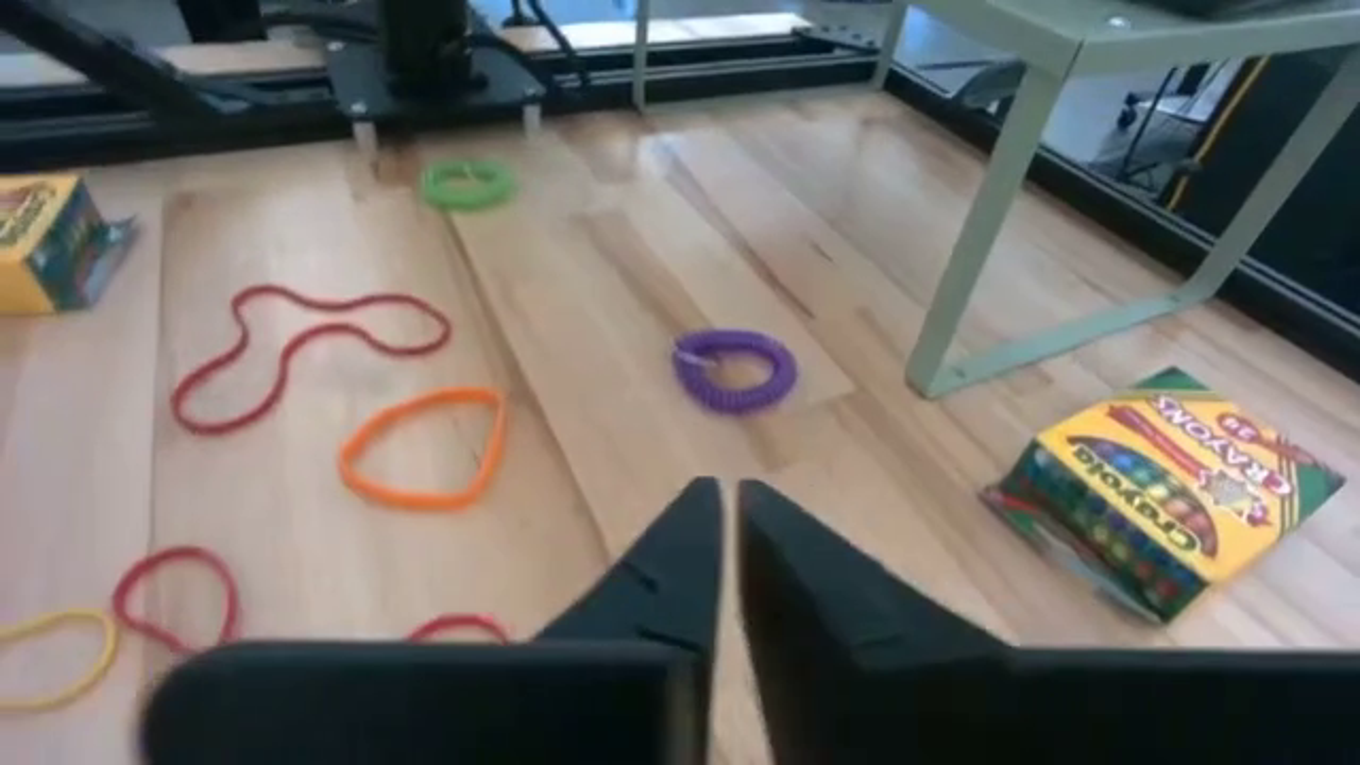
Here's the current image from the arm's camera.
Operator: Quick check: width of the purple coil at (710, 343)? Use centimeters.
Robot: 5.4
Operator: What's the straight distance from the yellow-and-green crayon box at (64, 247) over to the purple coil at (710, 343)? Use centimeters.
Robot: 29.1
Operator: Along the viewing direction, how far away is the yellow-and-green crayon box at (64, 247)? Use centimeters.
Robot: 30.4
